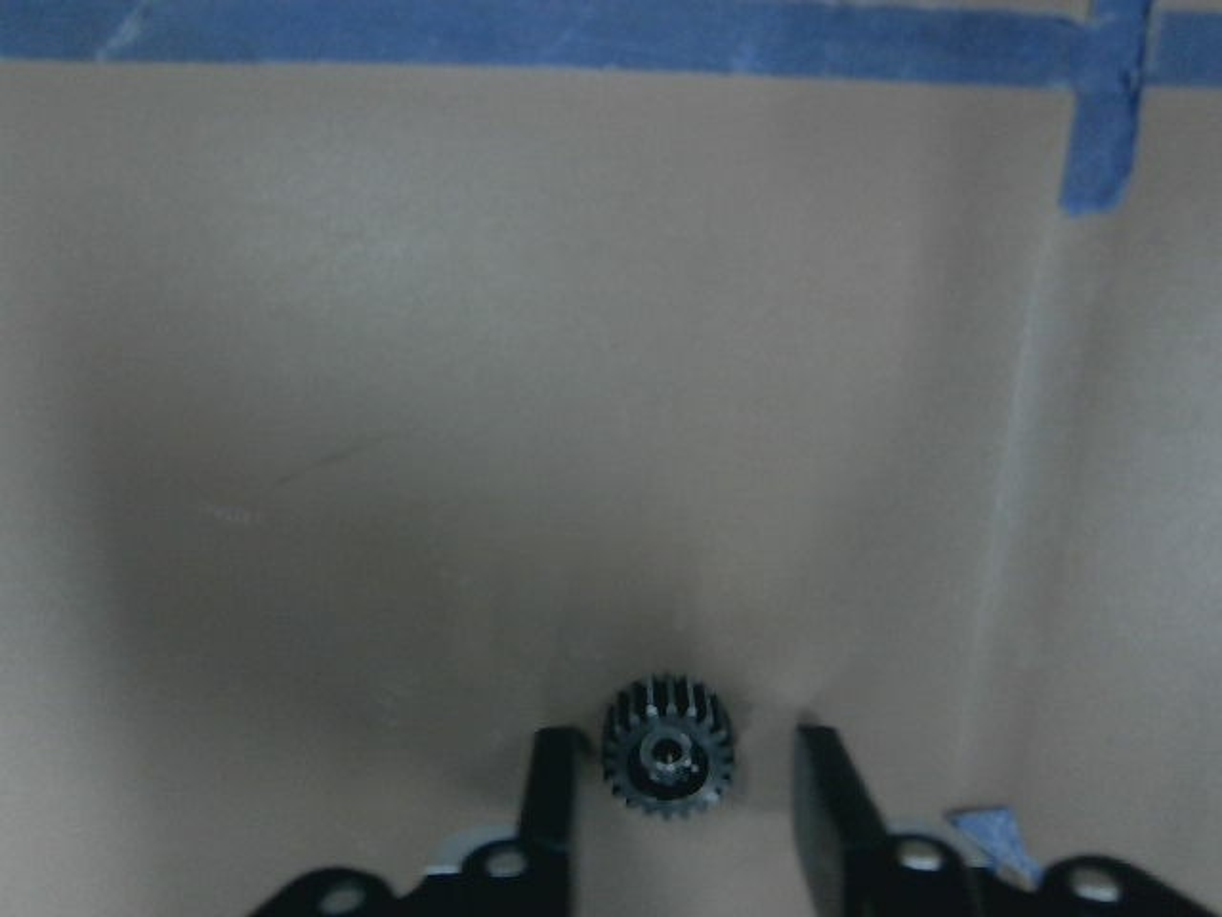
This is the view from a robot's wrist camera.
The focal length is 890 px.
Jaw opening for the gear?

2.2 cm

